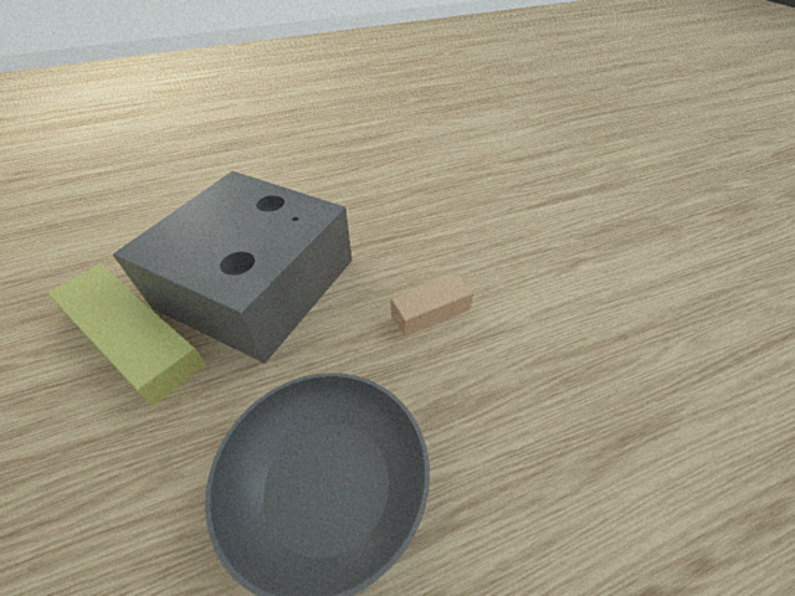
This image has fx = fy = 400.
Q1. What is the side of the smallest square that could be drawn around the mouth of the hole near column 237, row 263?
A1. 0.025 m

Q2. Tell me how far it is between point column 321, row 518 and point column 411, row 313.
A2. 0.150 m

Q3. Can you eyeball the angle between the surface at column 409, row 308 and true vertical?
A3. 90 degrees

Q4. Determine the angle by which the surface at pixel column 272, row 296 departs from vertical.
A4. 0 degrees

